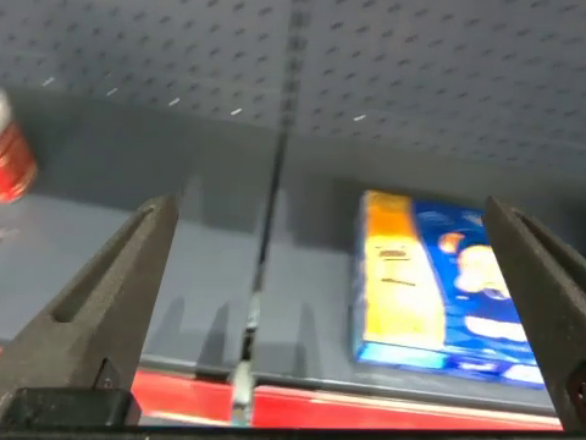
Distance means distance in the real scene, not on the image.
<question>How far apart, point to point, are point column 181, row 345 and point column 73, row 132? No need to be exact. Tell me briefly.</question>
<answer>roughly 27 centimeters</answer>
<question>Next, the distance between point column 294, row 383 and point column 50, row 344. No need to be exact. Answer in a sentence.</question>
<answer>My estimate is 26 centimeters.</answer>
<question>How much distance separates the camera from point column 50, row 344? No need to be exact. Tell me briefly.</question>
<answer>Approximately 7 centimeters.</answer>
